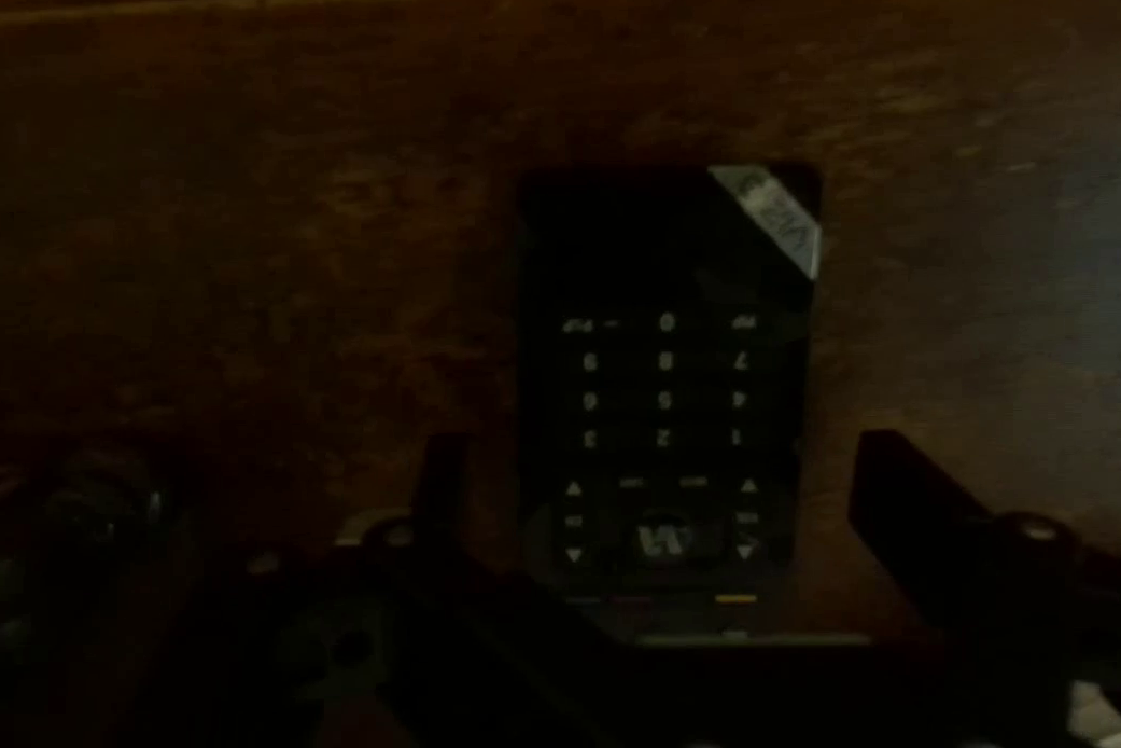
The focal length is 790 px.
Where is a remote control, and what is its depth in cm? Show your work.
Pixel: (669, 250)
Edges: (519, 399), (802, 399)
Span in pixels = 802 - 519 = 283 px
True span ≈ 5.3 cm
Distance from the camera = focal length * true span / span in pixels = 790 * 5.3 / 283 = 14.8 cm
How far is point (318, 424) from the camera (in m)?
0.178
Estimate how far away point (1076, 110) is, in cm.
16.0
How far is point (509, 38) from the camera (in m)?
0.156
